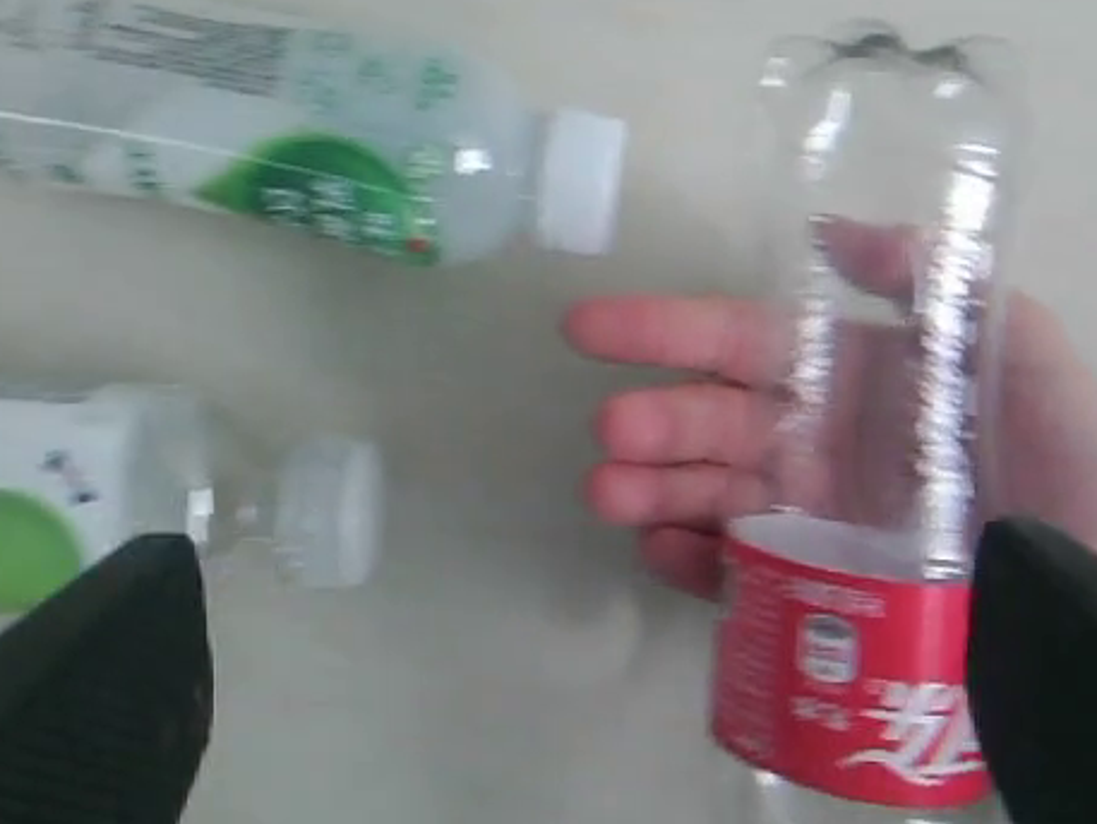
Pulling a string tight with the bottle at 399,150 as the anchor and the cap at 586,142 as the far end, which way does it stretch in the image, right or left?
right

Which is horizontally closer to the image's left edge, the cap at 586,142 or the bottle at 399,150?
the bottle

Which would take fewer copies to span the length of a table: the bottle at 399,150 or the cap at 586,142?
the bottle

